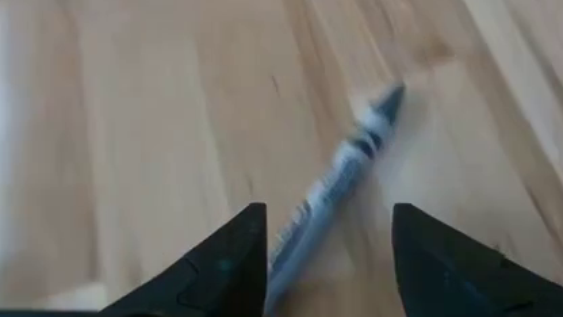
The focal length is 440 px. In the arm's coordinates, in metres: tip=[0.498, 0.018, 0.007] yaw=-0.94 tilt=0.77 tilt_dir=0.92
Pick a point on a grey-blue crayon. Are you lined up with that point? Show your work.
Grey-blue crayon: at (302, 235)
Going straight down, the gripper lands at: (343, 235)
Error right in the image ≈ -0.011 m
Error up in the image ≈ 0.000 m
Image right, in the arm's axes = (cos(yaw), sin(yaw)) = (cos(-0.94), sin(-0.94)) = (0.590, -0.808)
Image up, in the arm's axes = (-sin(yaw), cos(yaw)) = (0.808, 0.590)
Move = error right * image right + error up * image up = -0.011 * (0.590, -0.808) + 0.000 * (0.808, 0.590) = (-0.006, 0.009) m
Goal = tip + move = (0.498, 0.018) + (-0.006, 0.009) = (0.492, 0.027) m
Distance to move = sqrt((-0.006)^2 + 0.009^2) = 0.011 m
Lined up (within 0.02 m)? 0.011 < 0.02, so yes
